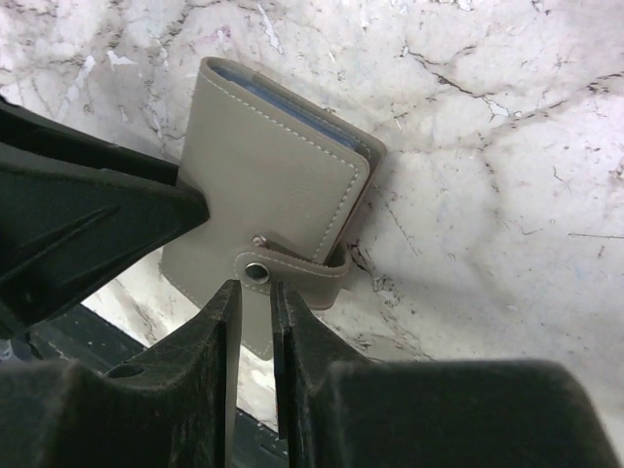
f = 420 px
Pixel (294, 186) or pixel (162, 130), farther from camera?
pixel (162, 130)
Report the depth value at pixel (135, 58). (Unit: millimetres) A rough figure will do.
186
I want to know how far pixel (354, 357) is from the camera. (Unit: millimetres) A rough figure will do.
80
